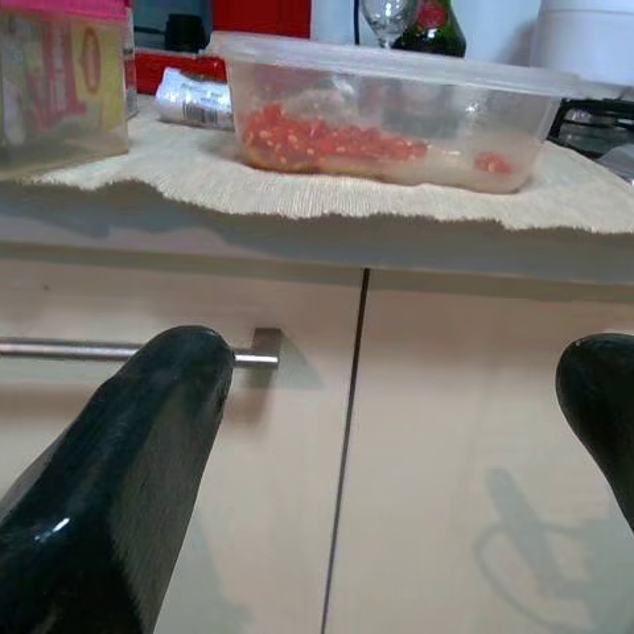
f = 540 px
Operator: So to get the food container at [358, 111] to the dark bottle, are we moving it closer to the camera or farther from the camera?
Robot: farther
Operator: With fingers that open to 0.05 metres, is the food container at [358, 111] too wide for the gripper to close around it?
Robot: yes
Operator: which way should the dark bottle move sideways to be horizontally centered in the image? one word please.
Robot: left
